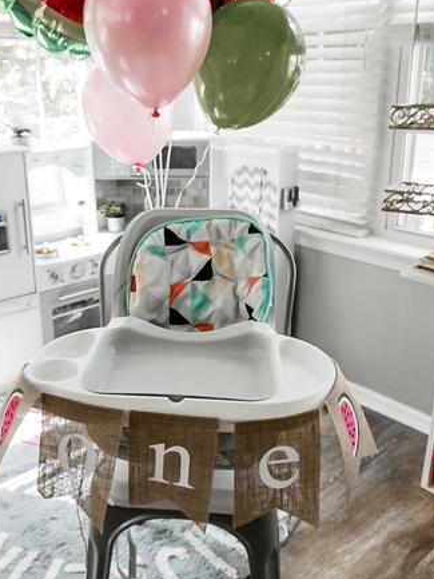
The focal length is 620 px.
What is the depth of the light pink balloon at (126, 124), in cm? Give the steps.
Endpoints: (81, 90), (170, 136)
True size ~ 28.5 cm
Size in the image = sqrt((170 - 81)**2 + (136 - 90)**2) = 100 px
Distance = focal length * true size / size in the image = 620 * 28.5 / 100 = 176.7 cm
